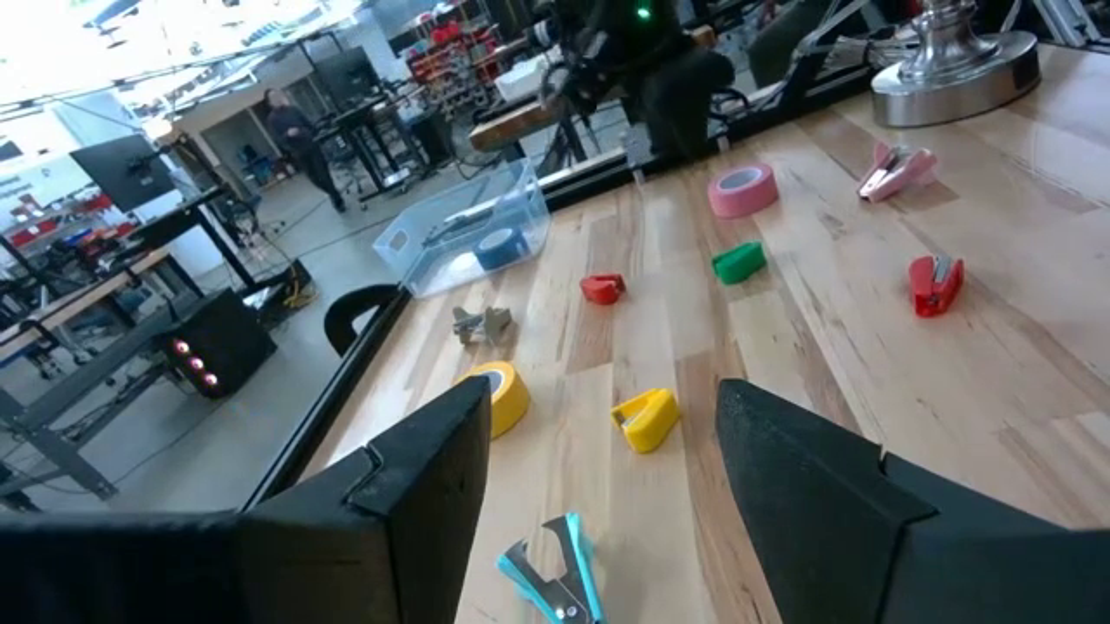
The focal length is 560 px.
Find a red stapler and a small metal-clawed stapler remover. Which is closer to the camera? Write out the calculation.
Red stapler: at (933, 269), depth ~ 32.5 cm
Small metal-clawed stapler remover: at (564, 598), depth ~ 25.2 cm
Comparison: 25.2 < 32.5
Answer: small metal-clawed stapler remover
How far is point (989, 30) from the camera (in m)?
0.59
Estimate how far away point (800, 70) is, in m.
0.65
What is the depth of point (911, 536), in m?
0.06
